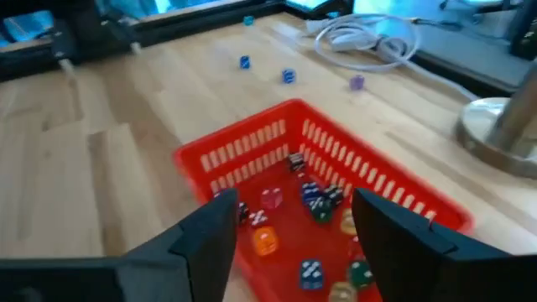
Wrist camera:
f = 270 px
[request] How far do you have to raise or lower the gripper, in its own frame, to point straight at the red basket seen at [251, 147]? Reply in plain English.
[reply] The gripper's vertical error to the red basket seen at [251, 147], expressed in its own frame, is 2.0 centimeters down.
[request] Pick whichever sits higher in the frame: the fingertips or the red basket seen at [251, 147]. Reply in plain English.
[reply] In the frame, the red basket seen at [251, 147] appears higher than the fingertips.
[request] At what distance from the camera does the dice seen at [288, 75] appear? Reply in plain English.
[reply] 36.2 centimeters from the camera.
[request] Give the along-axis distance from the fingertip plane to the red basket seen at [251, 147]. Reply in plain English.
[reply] The red basket seen at [251, 147] is 11.4 centimeters ahead.
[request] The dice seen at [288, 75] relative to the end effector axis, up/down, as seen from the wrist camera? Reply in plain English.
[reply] Around 2.2 centimeters up, I think.
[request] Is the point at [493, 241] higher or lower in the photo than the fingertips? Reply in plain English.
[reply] In the photo, the point at [493, 241] appears lower than the fingertips.
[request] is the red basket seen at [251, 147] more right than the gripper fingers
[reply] nope
